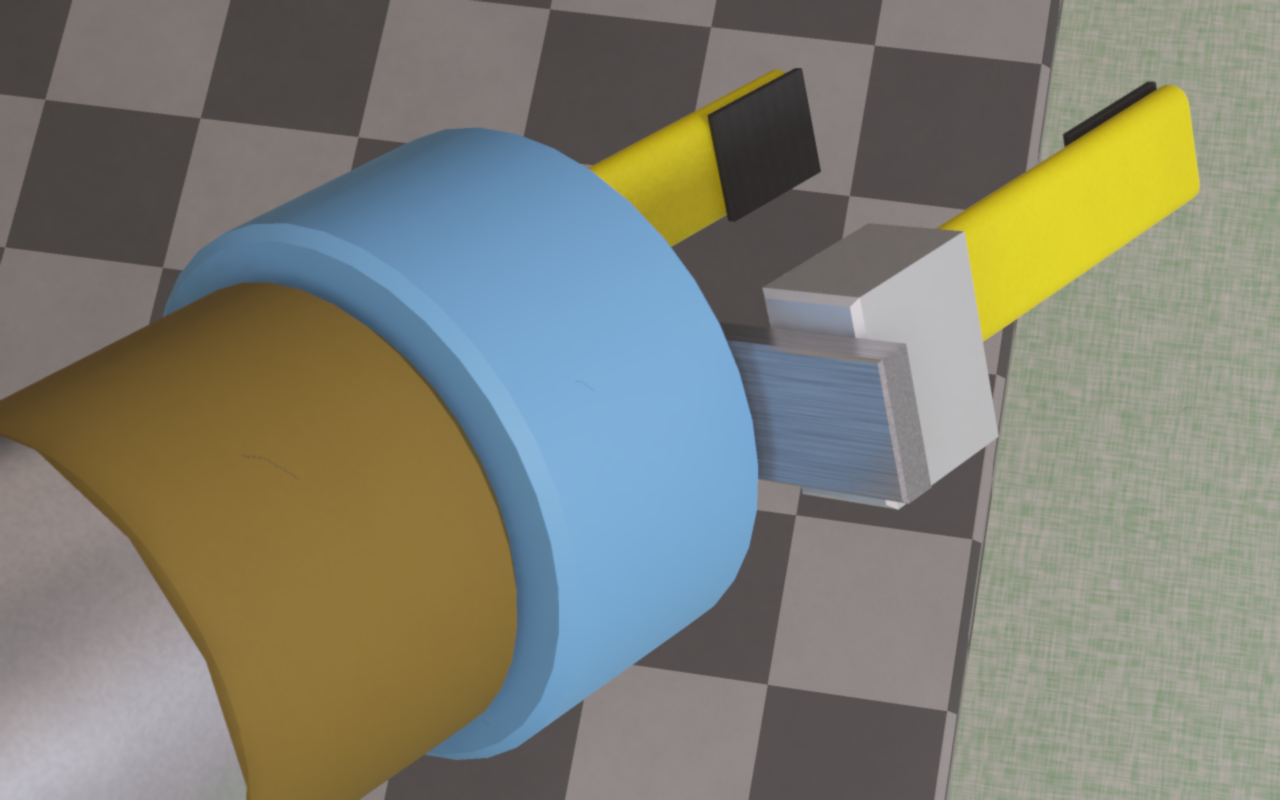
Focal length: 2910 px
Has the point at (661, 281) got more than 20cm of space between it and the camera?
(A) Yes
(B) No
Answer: A
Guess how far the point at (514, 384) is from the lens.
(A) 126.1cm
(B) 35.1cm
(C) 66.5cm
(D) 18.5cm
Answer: B
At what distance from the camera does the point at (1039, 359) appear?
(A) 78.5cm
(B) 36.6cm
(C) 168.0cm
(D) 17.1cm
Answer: C
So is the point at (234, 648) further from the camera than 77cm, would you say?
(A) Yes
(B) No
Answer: B
